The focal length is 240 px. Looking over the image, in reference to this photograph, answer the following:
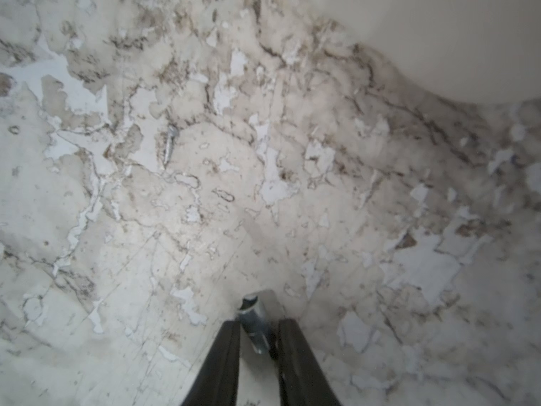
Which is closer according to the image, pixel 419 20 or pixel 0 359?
pixel 419 20

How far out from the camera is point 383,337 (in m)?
0.098

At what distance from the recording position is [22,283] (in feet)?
0.329

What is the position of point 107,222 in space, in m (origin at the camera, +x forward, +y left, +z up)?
(0.096, 0.069, -0.008)

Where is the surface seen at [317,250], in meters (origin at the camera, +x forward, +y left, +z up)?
(0.095, -0.018, -0.017)

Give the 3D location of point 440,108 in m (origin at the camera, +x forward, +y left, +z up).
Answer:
(0.088, -0.059, 0.031)

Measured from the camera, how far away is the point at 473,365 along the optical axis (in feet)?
0.323

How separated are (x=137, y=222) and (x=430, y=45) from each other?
12.2cm

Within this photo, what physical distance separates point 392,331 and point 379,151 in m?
0.065

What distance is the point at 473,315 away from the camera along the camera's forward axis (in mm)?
96

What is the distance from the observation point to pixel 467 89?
83mm

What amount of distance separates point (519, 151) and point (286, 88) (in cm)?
8.3

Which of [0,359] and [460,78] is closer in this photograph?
[460,78]

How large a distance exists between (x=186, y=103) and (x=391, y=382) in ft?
0.429

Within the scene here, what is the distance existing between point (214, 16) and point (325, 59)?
1.72 inches

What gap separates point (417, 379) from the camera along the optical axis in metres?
0.100

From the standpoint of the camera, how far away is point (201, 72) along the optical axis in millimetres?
88

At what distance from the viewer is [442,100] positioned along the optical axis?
8.8 cm

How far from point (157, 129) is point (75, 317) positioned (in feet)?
0.287

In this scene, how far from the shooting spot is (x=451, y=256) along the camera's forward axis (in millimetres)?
94
